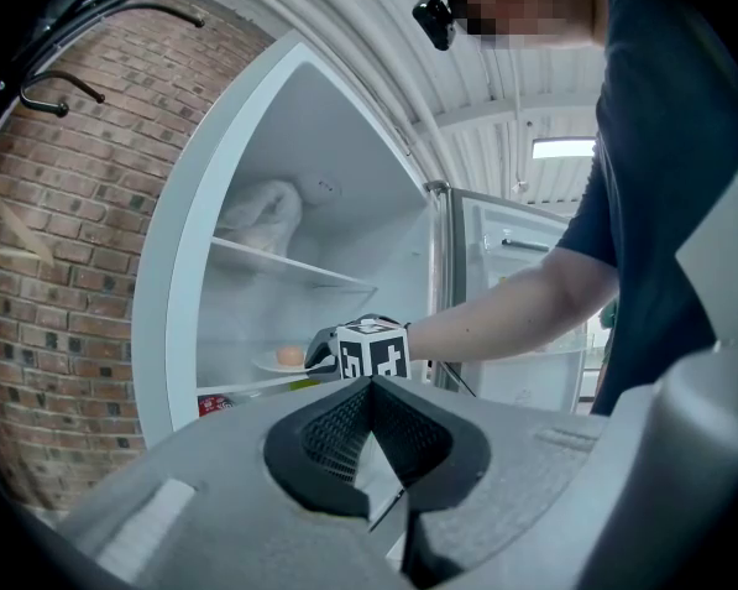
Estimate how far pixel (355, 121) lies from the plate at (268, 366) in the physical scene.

Around 44.8 centimeters.

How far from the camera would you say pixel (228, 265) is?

Around 44.5 centimeters.

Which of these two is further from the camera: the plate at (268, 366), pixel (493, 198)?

Pixel (493, 198).

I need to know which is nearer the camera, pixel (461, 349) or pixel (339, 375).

Pixel (461, 349).

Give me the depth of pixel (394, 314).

Around 48.9 centimeters.

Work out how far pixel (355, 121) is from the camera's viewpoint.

Around 23.3 centimeters.

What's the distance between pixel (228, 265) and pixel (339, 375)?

Around 43.0 centimeters.

